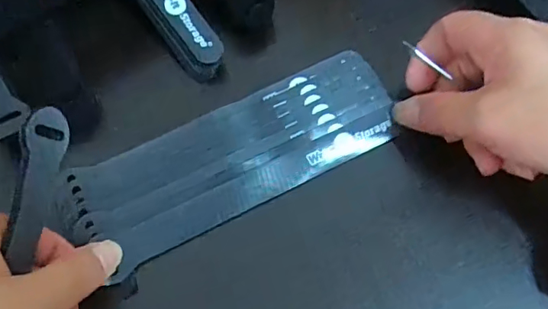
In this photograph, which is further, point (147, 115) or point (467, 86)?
point (147, 115)

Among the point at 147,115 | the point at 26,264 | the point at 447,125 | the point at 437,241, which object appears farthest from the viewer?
the point at 147,115

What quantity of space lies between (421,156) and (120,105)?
192 millimetres

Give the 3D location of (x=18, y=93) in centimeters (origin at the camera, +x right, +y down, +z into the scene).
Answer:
(-15.1, -3.6, 31.5)

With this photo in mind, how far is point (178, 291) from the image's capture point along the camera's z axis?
0.306m

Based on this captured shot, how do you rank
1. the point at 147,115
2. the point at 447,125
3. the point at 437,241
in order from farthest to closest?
the point at 147,115 > the point at 437,241 > the point at 447,125

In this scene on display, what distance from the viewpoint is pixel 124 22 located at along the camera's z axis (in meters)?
0.348

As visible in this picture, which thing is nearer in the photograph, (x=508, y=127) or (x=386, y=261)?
(x=508, y=127)

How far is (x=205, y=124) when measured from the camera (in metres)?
0.330

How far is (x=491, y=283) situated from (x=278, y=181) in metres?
0.133

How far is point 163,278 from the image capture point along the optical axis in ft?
0.992

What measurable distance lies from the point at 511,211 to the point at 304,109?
131mm

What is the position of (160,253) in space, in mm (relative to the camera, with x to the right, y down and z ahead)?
(-63, 55, 294)

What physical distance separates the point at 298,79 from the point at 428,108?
3.25 inches

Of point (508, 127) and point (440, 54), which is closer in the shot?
point (508, 127)

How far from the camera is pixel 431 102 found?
0.295 m

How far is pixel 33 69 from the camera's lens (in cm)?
32.3

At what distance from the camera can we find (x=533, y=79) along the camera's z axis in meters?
0.253

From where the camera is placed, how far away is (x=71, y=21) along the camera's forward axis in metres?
0.336

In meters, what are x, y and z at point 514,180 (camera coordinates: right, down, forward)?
(0.134, 0.015, 0.297)

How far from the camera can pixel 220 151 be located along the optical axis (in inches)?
12.62

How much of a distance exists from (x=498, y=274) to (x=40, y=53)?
29.9cm
